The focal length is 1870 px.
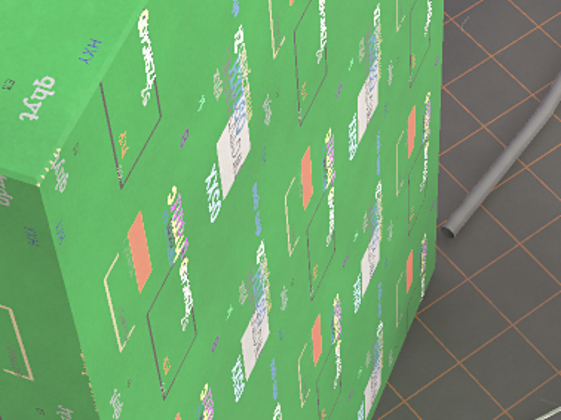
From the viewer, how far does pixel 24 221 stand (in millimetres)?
299

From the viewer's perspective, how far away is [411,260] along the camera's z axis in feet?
1.97

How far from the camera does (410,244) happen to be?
1.936ft

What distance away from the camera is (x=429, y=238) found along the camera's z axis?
2.032ft

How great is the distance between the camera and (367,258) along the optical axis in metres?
0.53

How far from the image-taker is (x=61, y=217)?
30.1 cm

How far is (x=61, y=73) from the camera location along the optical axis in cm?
30.0

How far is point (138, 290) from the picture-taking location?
13.71 inches
